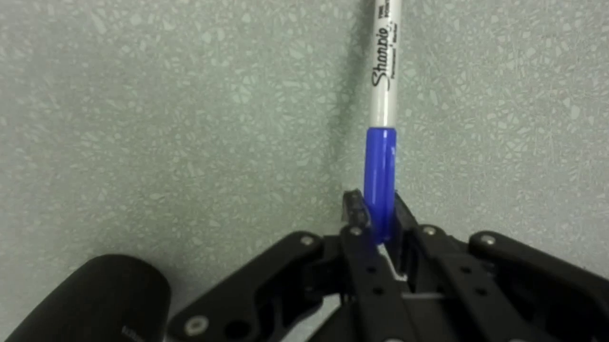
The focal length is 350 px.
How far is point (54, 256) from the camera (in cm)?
26.2
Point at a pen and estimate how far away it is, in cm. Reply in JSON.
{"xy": [379, 169], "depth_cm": 15.3}
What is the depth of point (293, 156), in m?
0.217
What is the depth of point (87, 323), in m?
0.197
